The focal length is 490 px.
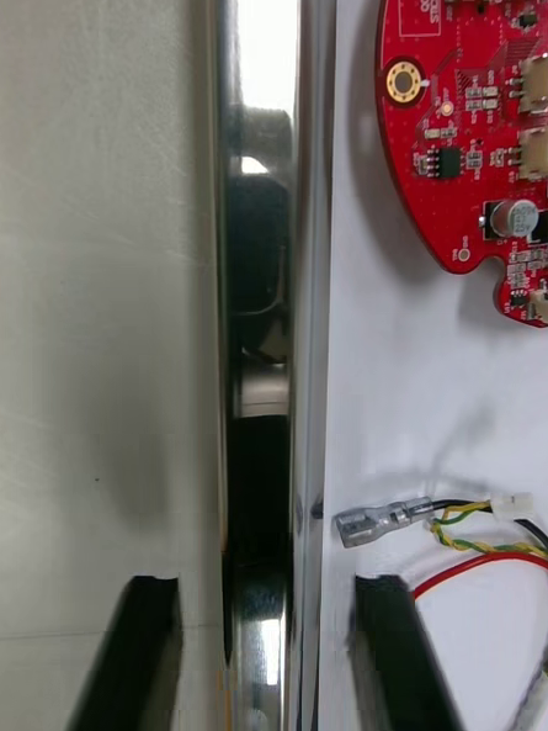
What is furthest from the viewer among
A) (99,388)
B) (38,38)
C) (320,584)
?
(320,584)

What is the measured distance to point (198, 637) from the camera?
13.0 cm

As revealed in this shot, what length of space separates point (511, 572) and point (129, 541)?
0.333 feet

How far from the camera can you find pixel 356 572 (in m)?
0.128

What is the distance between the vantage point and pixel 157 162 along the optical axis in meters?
0.094

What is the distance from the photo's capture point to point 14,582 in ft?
0.389

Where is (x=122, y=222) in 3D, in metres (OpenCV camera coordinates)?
(-0.030, -0.029, 0.097)

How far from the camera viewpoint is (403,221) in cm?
10.2

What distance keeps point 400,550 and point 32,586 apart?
0.093 meters

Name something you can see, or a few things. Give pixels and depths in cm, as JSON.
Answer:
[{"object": "circuit board", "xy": [487, 122], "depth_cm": 8.8}]

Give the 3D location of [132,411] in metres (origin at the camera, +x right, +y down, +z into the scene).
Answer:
(-0.032, 0.010, 0.109)

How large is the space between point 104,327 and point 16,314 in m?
0.018

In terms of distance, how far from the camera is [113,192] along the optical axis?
0.095m

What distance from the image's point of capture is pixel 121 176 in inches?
3.70

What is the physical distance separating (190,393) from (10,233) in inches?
1.93

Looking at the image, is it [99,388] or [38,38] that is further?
[99,388]

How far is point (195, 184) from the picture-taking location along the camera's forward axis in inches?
3.77

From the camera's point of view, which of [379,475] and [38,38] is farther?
[379,475]
